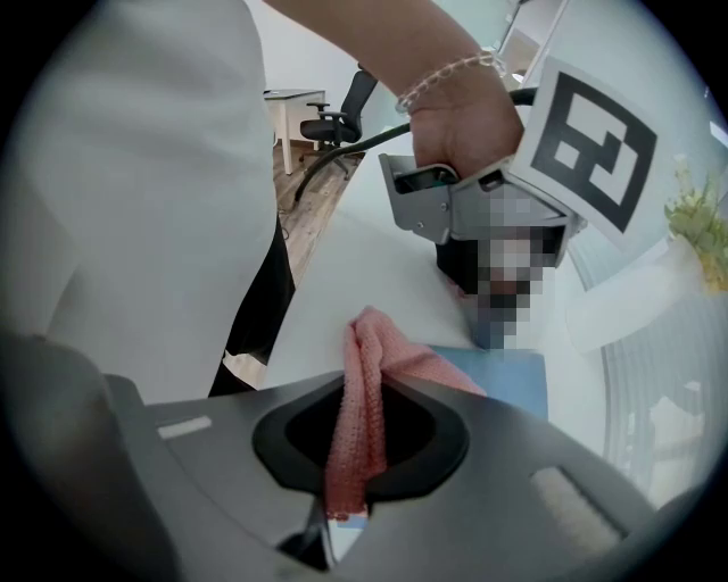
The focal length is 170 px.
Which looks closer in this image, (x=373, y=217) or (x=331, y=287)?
(x=331, y=287)

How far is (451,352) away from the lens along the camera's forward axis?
133 millimetres

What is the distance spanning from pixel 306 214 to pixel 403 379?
1556mm

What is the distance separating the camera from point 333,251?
0.574ft

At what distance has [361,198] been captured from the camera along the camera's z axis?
22.6cm

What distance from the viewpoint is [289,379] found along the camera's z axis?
0.114m

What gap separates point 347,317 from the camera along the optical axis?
5.67 inches

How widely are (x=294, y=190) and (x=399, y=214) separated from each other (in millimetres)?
1802

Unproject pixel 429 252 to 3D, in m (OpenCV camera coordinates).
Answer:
(0.074, -0.041, 0.194)

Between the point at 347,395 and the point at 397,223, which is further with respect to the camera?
the point at 397,223

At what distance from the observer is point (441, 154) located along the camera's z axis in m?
0.086

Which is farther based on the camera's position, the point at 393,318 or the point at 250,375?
the point at 250,375

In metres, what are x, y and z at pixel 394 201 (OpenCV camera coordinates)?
(0.021, -0.066, 0.123)

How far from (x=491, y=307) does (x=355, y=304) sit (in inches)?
4.32

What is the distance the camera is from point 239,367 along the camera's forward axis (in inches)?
33.01

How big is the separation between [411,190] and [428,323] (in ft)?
0.379

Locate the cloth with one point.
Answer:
(357, 421)

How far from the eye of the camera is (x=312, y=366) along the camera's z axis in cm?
12.1
